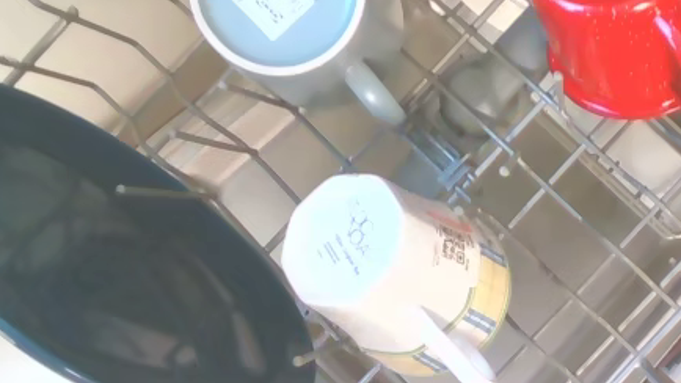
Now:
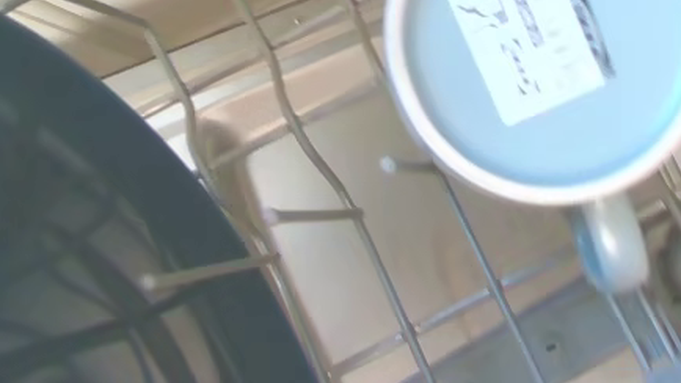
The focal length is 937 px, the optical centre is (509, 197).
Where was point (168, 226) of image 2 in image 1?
[137, 184]
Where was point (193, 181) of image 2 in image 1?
[146, 159]
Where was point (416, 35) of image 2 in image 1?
[211, 11]
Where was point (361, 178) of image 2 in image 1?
[305, 183]
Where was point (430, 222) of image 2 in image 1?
hidden
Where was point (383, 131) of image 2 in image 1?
[309, 144]
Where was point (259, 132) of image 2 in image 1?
[220, 175]
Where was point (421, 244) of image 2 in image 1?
hidden
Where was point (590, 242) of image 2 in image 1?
[362, 99]
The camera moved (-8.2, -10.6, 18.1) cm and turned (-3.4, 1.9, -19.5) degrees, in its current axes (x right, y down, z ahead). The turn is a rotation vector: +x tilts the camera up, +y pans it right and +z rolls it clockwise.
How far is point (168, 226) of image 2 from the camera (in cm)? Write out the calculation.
In image 1: (137, 184)
Lens distortion: small
Corrected for the turn = (137, 184) rotated by (3.4, -1.9, 19.5) degrees = (134, -3)
Parallax in y = -3 - 226 = -229 px
Pixels from centre = -3 - 197 = -200 px
Depth = (focal length * move down - pixels from centre * move ahead) / parallax = (937 * (-10.6) - (-200) * 18.1) / (-229) = (-9932.2 - (-3620)) / (-229) = -6312.2 / (-229) = 27.6 cm
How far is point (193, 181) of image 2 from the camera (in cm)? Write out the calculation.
In image 1: (146, 159)
Lens distortion: small
Corrected for the turn = (146, 159) rotated by (3.4, -1.9, 19.5) degrees = (151, -24)
Parallax in y = -24 - 181 = -205 px
Pixels from centre = -24 - 197 = -221 px
Depth = (focal length * move down - pixels from centre * move ahead) / parallax = (937 * (-10.6) - (-221) * 18.1) / (-205) = (-9932.2 - (-4000.1)) / (-205) = -5932.1 / (-205) = 28.9 cm
